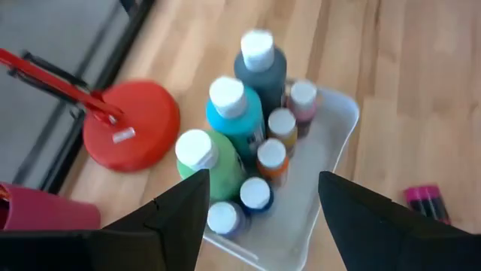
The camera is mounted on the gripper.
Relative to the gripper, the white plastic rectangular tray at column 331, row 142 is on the right.
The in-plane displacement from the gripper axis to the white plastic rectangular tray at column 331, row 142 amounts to 10.9 cm right and 6.2 cm down.
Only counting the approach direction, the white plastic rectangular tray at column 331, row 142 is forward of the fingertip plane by 20.8 cm.
